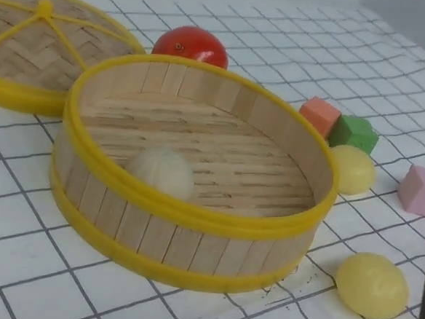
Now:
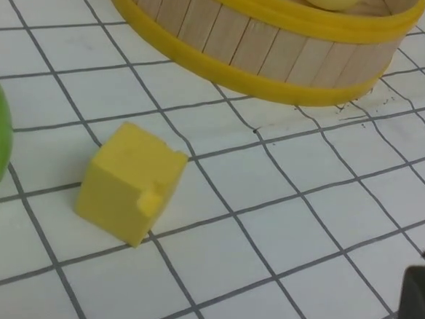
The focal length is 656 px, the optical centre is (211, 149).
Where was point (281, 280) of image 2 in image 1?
out of view
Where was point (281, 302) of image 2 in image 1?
out of view
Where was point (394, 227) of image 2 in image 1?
out of view
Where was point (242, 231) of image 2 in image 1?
out of view
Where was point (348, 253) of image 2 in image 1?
out of view
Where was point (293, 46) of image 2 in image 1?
[216, 248]
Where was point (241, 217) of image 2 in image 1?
out of view
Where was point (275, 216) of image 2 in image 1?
out of view
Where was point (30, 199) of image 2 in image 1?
out of view
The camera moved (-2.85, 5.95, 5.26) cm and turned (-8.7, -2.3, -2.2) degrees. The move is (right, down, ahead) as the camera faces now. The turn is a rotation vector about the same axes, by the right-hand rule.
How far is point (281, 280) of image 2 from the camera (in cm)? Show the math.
Match in image 1: out of view, so can't triangulate
Estimated depth ≈ 31.7 cm
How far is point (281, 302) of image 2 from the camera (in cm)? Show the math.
Match in image 1: out of view, so can't triangulate
Estimated depth ≈ 30.8 cm
